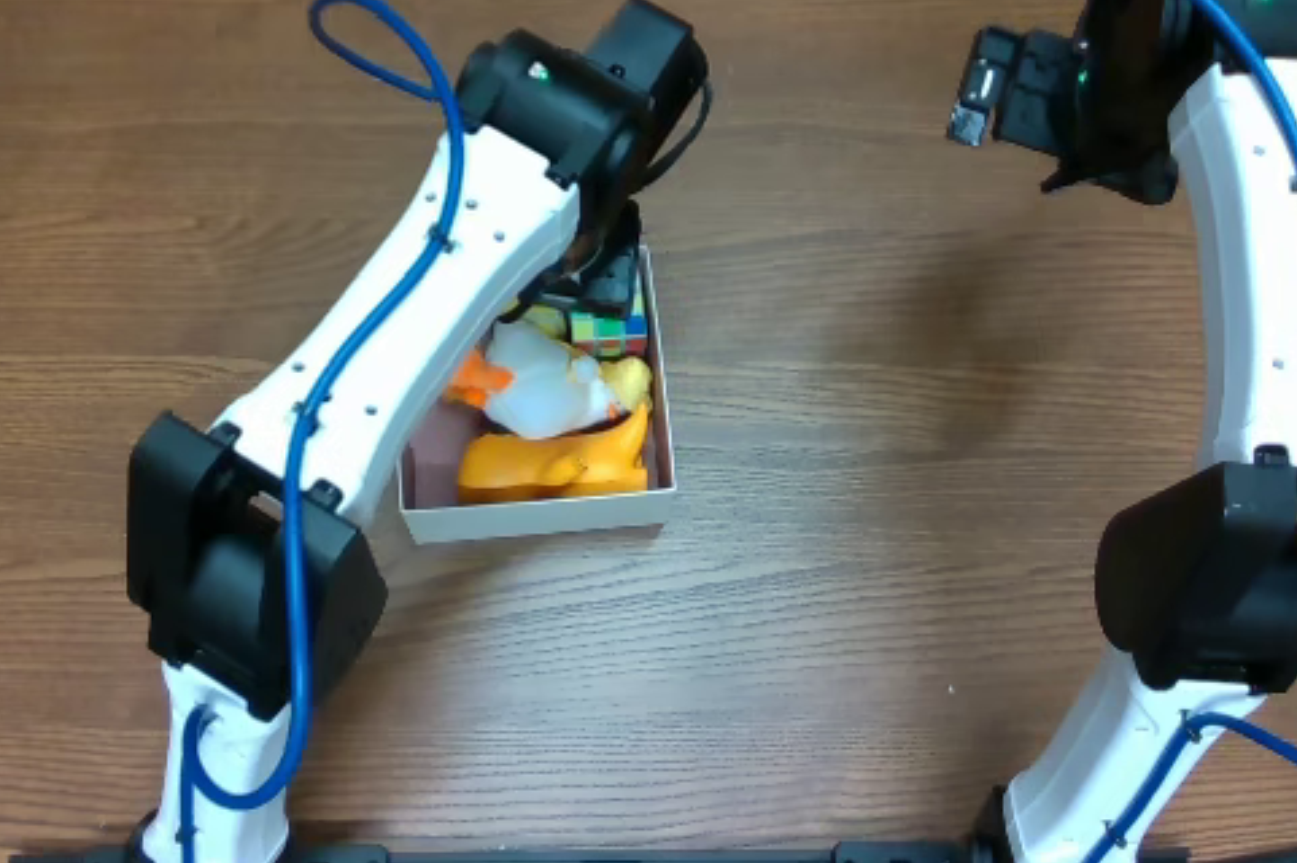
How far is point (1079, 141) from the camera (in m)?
0.693
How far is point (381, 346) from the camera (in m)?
0.488
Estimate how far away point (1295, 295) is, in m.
0.489
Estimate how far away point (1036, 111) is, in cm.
70.7
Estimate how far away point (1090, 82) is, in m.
0.659
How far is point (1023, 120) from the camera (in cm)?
70.6
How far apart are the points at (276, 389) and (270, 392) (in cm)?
0.2
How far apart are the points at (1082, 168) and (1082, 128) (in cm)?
4.2
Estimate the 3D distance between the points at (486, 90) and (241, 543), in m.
0.220
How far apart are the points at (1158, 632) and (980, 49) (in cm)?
37.0
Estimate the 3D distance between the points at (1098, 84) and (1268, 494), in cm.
27.7
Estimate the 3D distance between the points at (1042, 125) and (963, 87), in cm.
5.1
